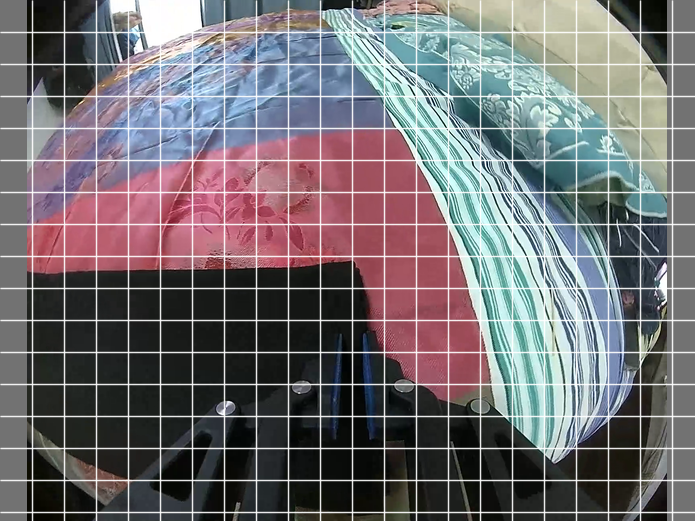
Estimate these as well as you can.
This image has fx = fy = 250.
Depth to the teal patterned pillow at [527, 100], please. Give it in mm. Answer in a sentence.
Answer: The estimated depth of the teal patterned pillow at [527, 100] from the camera is 164 mm.
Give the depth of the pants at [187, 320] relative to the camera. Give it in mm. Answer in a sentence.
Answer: The camera sees the pants at [187, 320] at a depth of 121 mm.
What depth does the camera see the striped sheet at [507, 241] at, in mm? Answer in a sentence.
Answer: The striped sheet at [507, 241] lies at roughly 171 mm from the camera.
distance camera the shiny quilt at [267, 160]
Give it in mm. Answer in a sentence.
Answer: From where the picture was taken, the shiny quilt at [267, 160] is about 188 mm away.
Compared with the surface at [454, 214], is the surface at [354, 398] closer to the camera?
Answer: yes
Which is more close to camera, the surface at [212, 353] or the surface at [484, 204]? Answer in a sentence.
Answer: Between the surface at [212, 353] and the surface at [484, 204], the one more in the foreground is the surface at [212, 353].
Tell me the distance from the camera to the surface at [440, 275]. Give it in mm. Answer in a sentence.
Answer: The distance from the camera to the surface at [440, 275] comes out to 150 mm.
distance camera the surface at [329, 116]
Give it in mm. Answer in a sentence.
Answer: The estimated depth of the surface at [329, 116] from the camera is 224 mm.
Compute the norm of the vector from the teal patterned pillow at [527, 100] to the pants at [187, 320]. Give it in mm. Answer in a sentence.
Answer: The direct distance between the teal patterned pillow at [527, 100] and the pants at [187, 320] works out to 367 mm.
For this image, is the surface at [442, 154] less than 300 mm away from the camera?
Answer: yes
